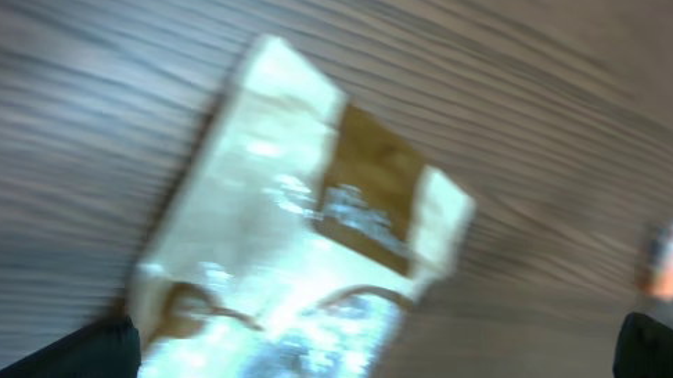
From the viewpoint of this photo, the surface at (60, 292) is 16.2 centimeters away.
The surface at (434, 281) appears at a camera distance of 26.5 centimeters.
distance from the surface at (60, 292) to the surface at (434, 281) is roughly 18.5 centimeters
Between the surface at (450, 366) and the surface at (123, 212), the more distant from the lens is the surface at (450, 366).
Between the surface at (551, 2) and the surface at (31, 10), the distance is 26.9 centimeters.
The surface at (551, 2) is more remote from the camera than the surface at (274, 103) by 9.1 centimeters.
